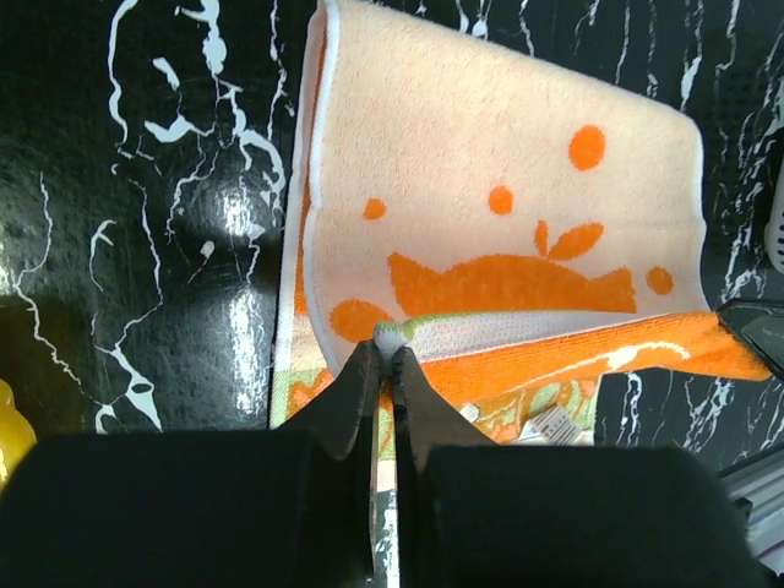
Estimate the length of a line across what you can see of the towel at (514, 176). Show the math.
Real span ~ 20.7 cm
Edges: (512, 52), (520, 404)
Span in pixels = sqrt((520 - 512)**2 + (404 - 52)**2) = 352 px
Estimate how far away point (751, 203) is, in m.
0.389
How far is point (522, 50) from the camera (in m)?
0.248
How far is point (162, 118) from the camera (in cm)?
18.0
